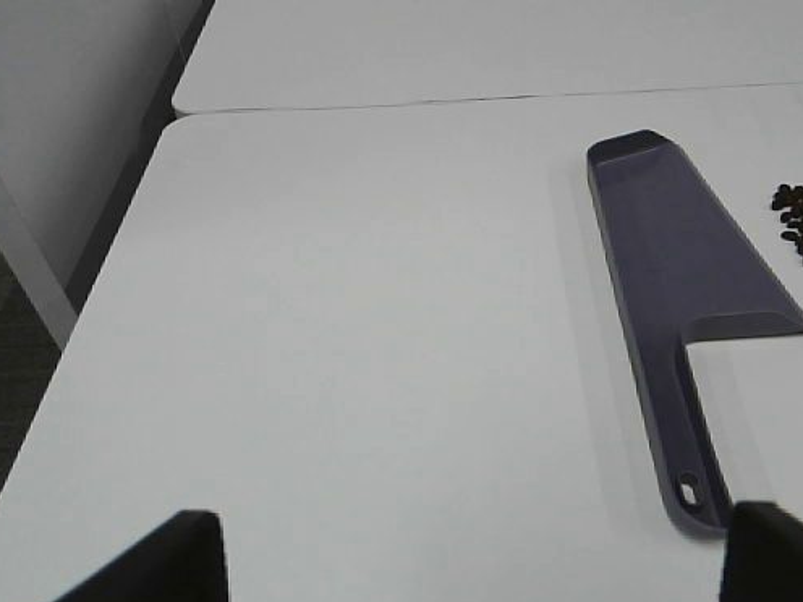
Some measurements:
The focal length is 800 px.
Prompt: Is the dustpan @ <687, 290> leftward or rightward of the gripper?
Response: Right.

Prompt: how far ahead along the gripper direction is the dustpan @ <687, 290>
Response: 381 mm.

